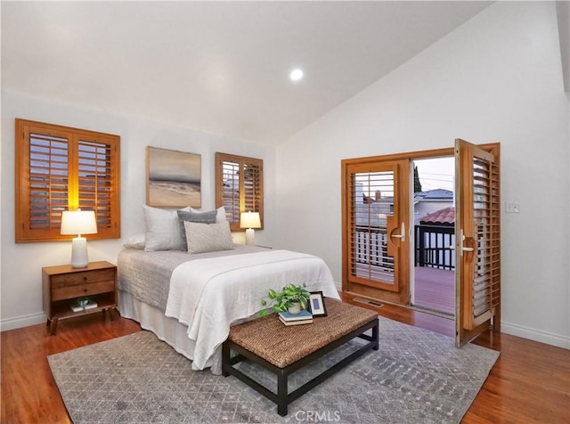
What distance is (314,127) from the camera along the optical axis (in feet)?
16.4

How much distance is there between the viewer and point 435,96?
12.2 ft

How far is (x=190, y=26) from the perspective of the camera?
2.82 metres

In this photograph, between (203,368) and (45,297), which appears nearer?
(203,368)

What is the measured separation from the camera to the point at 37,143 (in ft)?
10.5

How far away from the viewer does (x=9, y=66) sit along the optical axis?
2816 millimetres

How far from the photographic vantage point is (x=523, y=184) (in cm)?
307

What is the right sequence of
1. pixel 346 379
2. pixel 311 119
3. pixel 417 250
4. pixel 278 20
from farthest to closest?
1. pixel 417 250
2. pixel 311 119
3. pixel 278 20
4. pixel 346 379

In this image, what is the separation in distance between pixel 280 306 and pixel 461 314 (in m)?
1.65

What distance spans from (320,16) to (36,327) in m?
4.17

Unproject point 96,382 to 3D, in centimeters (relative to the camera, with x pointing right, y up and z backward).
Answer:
(-132, -120, -220)

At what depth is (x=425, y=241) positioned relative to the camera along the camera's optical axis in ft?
21.8

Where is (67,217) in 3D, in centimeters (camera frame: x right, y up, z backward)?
(-216, -6, -312)

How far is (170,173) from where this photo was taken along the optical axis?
166 inches

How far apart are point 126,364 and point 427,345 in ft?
8.35

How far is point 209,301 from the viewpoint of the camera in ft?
7.43

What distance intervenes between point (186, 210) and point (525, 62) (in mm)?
3942

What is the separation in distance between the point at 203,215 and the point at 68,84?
1.93 metres

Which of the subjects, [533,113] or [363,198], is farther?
[363,198]

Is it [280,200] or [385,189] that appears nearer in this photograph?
[385,189]

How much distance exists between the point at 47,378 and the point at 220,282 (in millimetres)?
1414

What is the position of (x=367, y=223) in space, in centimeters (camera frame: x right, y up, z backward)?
(115, -15, -437)

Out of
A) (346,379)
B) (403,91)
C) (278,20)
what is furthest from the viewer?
(403,91)
